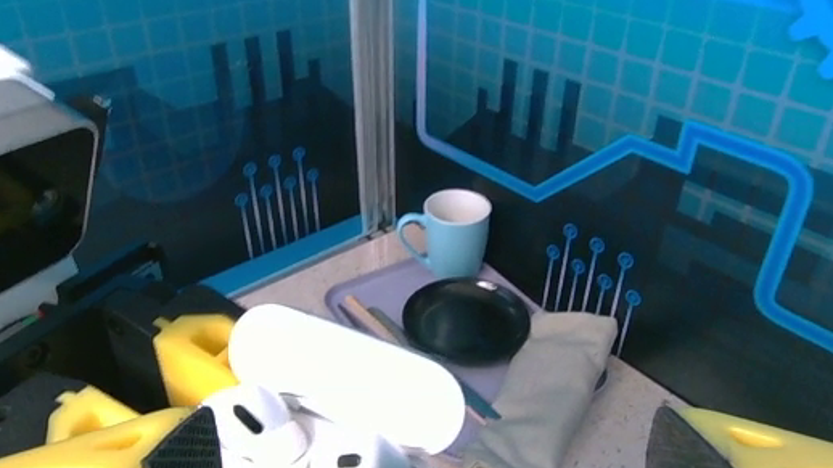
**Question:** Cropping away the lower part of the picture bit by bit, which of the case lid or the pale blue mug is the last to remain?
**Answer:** the pale blue mug

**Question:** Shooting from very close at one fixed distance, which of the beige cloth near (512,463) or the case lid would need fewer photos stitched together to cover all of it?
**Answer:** the case lid

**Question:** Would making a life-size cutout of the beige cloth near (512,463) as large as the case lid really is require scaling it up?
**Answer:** no

